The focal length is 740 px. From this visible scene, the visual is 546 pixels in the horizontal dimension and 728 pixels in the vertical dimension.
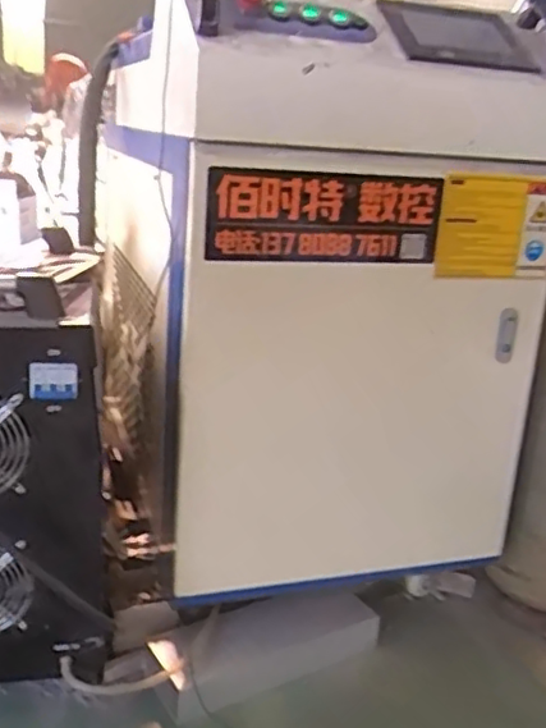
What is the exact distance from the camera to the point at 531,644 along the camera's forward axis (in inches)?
48.70

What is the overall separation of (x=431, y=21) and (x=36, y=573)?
2.880ft

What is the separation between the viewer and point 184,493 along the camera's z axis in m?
1.046

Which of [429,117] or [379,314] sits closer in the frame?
[429,117]

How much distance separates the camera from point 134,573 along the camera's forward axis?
1171mm

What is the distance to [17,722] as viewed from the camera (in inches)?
40.02

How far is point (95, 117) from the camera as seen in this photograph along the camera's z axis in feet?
4.819

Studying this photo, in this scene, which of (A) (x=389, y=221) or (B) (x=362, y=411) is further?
(B) (x=362, y=411)

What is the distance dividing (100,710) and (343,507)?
1.454 ft

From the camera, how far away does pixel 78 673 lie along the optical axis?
98.6cm

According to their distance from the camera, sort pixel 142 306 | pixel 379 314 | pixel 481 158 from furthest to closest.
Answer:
pixel 142 306 → pixel 379 314 → pixel 481 158

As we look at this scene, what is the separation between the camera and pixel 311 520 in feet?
3.653

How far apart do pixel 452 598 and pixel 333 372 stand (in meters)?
0.498

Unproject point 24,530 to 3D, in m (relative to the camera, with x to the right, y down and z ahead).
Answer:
(-0.305, 0.203, 0.916)

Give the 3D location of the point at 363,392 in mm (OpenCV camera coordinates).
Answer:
(136, 41, 1119)

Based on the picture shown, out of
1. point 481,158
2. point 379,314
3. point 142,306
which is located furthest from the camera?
point 142,306

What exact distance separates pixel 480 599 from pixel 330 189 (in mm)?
812

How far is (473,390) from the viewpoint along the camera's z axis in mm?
1107

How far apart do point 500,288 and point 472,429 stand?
0.215 meters

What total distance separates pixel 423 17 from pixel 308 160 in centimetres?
27.5

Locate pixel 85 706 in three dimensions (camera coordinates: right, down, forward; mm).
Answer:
(-262, 476, 1048)

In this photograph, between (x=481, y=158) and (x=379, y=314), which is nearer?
(x=481, y=158)

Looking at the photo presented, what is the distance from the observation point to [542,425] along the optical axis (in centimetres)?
120.6
